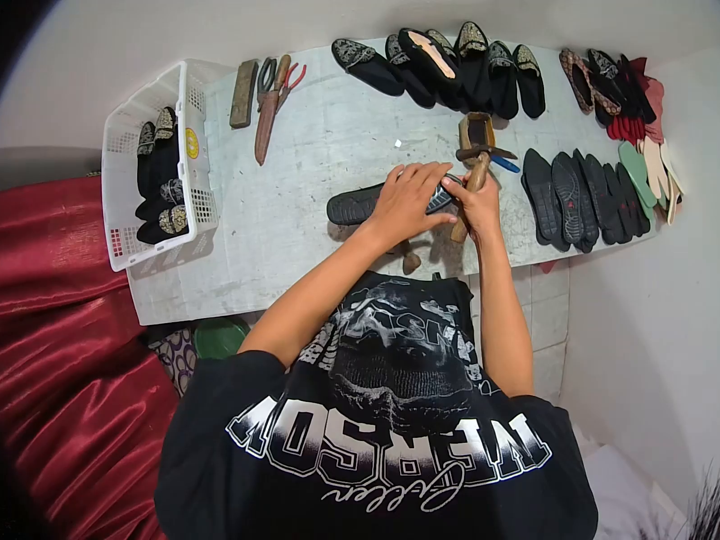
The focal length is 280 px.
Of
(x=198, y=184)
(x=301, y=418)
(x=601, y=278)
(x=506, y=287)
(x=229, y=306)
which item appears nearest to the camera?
(x=301, y=418)

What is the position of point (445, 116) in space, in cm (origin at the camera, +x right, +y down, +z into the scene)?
(20.6, -39.0, 59.9)

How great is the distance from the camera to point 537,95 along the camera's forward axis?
21.70 inches

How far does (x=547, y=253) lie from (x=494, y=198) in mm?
388

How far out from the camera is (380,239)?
407 millimetres

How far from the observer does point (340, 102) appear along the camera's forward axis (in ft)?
1.991

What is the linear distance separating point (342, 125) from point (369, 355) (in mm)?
549

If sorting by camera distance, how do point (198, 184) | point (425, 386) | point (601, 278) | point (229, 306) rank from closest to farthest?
1. point (425, 386)
2. point (198, 184)
3. point (229, 306)
4. point (601, 278)

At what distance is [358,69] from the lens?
1.907 feet

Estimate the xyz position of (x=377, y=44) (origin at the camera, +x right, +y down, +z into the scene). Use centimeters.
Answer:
(2.6, -60.4, 56.0)

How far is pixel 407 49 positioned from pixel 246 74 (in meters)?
0.430

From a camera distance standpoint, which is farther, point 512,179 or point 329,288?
point 512,179

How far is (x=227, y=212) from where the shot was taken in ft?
2.182

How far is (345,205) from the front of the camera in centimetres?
50.0

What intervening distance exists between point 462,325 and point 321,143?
52.4cm

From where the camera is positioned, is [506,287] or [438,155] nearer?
[506,287]

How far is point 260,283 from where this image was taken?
26.93 inches

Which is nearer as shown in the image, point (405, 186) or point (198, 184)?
point (405, 186)

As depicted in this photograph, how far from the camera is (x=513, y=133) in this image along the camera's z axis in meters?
0.593

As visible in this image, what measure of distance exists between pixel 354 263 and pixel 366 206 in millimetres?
137

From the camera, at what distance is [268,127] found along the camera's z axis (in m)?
0.612

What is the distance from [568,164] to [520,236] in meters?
0.270

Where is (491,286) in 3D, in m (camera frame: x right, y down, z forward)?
(0.200, 0.026, 0.392)
